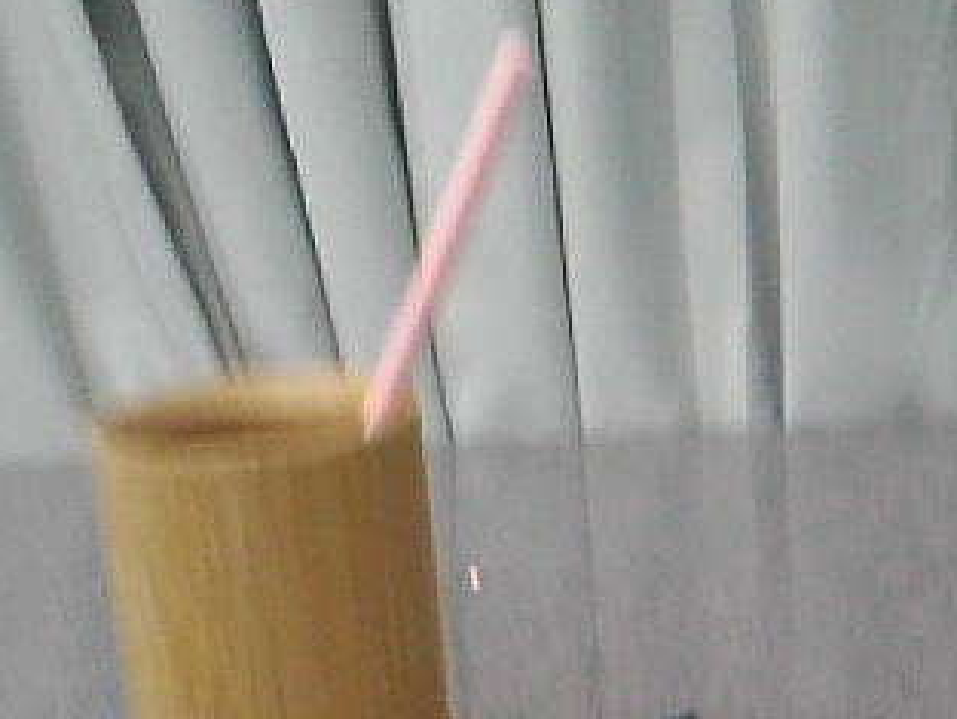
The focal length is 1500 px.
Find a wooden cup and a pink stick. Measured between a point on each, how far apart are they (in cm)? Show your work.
Wooden cup: pixel (267, 536), depth ≈ 34.9 cm
Pink stick: pixel (478, 157), depth ≈ 37.7 cm
Offset in the image plane ≈ 10.5 cm
Depth offset = 37.7 − 34.9 = 2.8 cm
Distance = √(offset in the image plane² + depth offset²) = √(10.5² + 2.8²) = 10.9 cm
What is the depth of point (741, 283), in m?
0.77
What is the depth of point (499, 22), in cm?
73.7
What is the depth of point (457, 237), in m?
0.38
